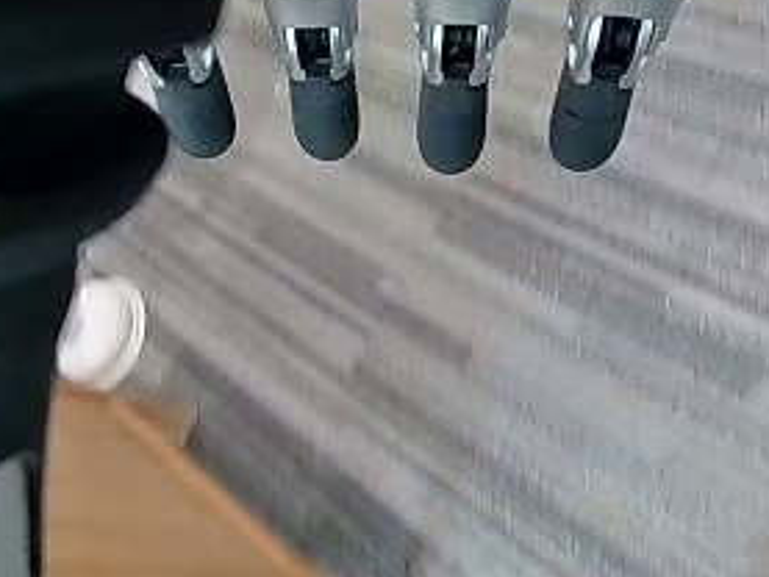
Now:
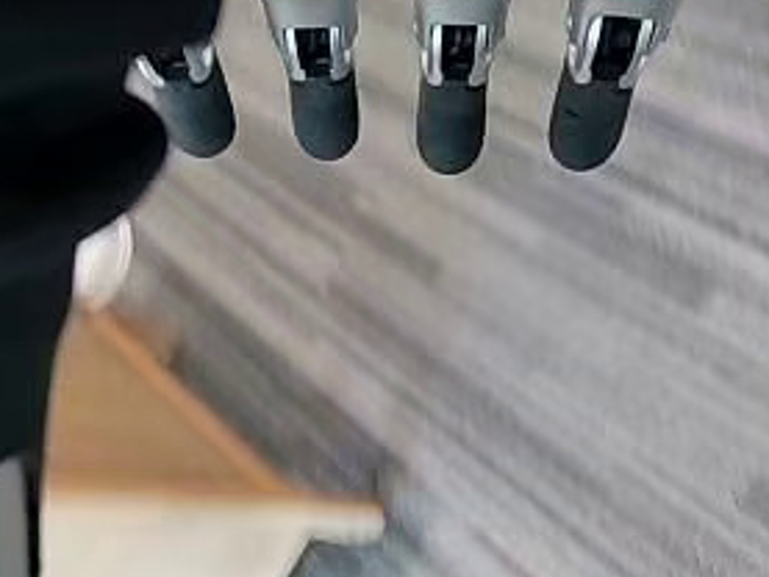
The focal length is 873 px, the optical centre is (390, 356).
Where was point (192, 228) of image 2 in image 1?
[210, 313]
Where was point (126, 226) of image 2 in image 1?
[149, 305]
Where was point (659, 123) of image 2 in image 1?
[694, 212]
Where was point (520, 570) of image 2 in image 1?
out of view
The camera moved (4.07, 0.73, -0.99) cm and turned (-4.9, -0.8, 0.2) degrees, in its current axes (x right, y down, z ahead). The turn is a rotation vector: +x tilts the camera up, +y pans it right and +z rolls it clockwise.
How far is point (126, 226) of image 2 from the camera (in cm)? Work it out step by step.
In image 1: (149, 305)
Lens distortion: small
With the camera's turn undone = (149, 305) rotated by (4.9, 0.8, -0.2) degrees = (160, 231)
Disparity in x = 160 - 126 = 34 px
Pixels from centre = 160 - 390 = -230 px
Depth = (focal length * move right - pixels from centre * move ahead) / disparity = (873 * 4.07 - (-230) * (-0.99)) / 34 = (3553.11 - 227.7) / 34 = 3325.41 / 34 = 97.8 cm
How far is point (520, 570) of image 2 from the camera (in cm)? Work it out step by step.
In image 1: out of view, so can't triangulate
Depth ≈ 68.1 cm
